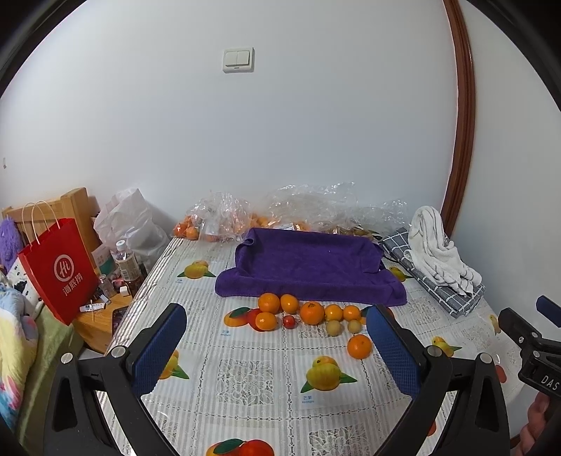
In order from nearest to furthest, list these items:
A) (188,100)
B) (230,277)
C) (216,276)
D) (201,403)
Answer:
(201,403)
(230,277)
(216,276)
(188,100)

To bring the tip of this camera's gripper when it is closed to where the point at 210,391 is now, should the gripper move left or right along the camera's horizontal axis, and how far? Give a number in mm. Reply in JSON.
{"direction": "left", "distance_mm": 93}

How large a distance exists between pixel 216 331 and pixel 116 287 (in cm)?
51.5

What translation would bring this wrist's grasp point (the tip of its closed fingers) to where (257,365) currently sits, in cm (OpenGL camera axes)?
(-2.9, -14.6, -15.3)

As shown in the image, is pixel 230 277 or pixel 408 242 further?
pixel 408 242

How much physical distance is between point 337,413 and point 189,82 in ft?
2.713

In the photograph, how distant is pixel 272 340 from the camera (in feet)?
1.070

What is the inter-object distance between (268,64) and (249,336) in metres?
0.674

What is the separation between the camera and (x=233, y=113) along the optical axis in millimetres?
530

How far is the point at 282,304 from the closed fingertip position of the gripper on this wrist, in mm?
253

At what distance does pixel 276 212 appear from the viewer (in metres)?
0.587

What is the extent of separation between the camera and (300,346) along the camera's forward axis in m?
0.318

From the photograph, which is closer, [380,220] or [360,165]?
[380,220]

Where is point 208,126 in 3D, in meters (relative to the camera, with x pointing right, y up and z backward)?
(-0.204, 0.346, -0.545)

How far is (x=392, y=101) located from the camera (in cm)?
49.3

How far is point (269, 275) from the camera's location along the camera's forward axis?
461mm

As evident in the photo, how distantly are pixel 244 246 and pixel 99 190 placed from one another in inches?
26.94

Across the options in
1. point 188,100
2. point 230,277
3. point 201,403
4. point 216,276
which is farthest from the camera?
point 188,100

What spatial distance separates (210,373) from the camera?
10.28 inches

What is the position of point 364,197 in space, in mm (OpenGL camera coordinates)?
(285, 151, -658)

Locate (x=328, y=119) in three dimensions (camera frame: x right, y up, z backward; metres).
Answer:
(0.148, 0.359, -0.539)

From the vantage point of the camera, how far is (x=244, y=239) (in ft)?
1.751

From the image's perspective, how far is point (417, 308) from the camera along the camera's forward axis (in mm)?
385

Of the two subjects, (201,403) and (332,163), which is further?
(332,163)

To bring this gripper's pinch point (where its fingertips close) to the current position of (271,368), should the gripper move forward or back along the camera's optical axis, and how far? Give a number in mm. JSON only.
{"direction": "forward", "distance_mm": 149}

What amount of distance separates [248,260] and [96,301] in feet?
1.876

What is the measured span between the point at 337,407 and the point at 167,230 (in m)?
0.741
